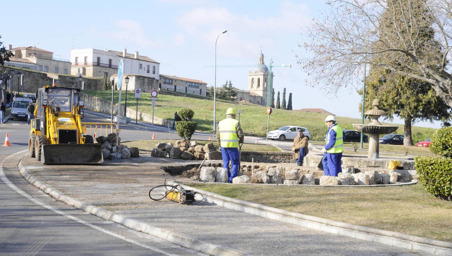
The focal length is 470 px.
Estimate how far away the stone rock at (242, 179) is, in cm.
1156.2
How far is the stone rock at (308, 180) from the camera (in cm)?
1218.8
